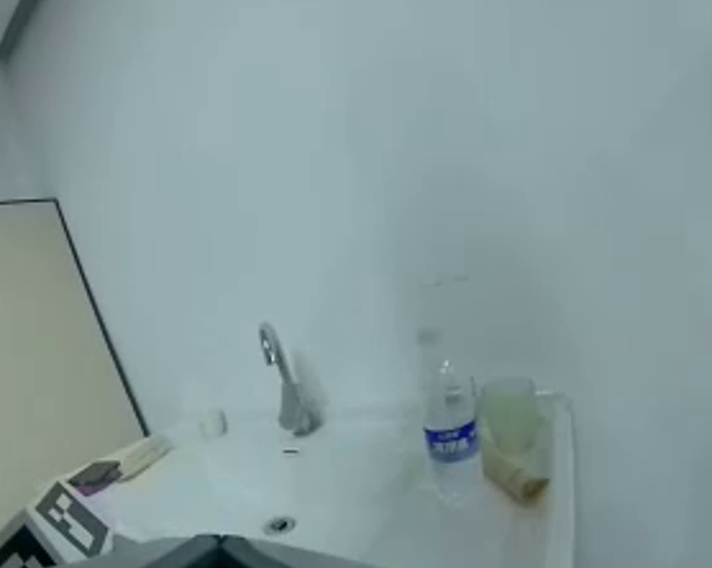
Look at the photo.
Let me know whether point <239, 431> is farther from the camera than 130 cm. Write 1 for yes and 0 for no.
0
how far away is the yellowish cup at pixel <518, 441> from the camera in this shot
55.4 cm
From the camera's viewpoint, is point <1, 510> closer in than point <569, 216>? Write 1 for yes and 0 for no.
0
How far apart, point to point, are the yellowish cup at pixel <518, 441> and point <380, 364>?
31.1 cm
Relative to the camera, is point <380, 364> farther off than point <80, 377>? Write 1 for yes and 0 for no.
0
